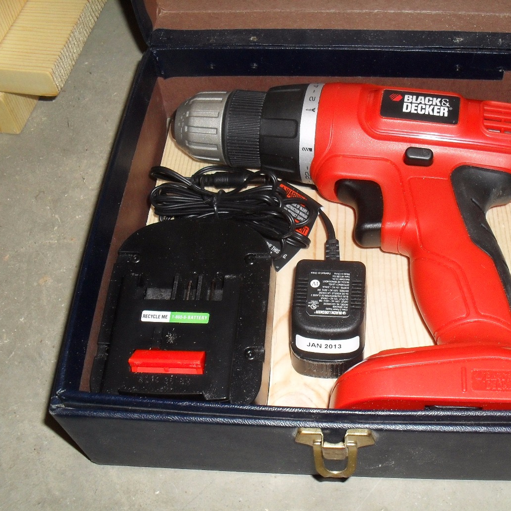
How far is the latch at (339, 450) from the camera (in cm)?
31.6
